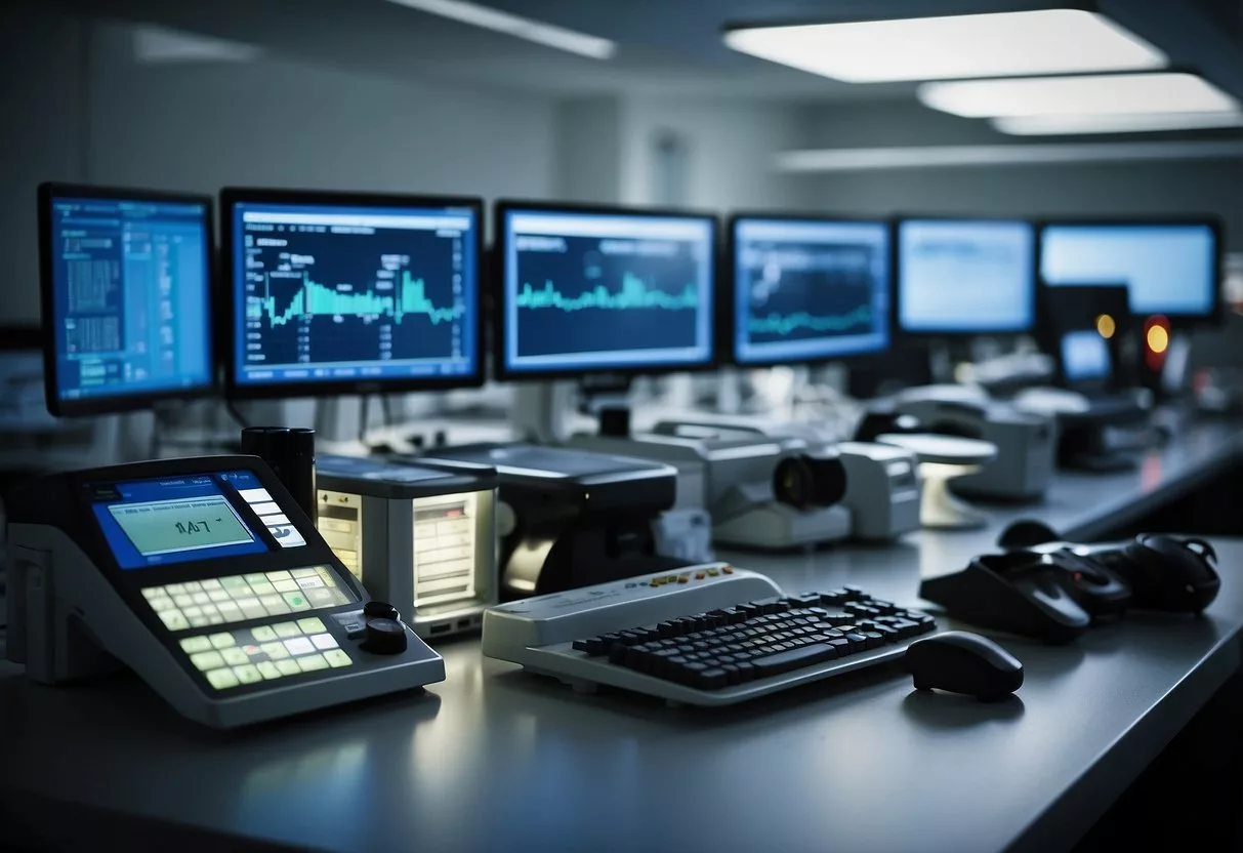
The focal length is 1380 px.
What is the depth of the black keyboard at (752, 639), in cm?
137.5
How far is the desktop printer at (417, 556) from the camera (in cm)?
152.7
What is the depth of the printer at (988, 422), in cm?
280.3
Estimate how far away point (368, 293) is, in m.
1.900
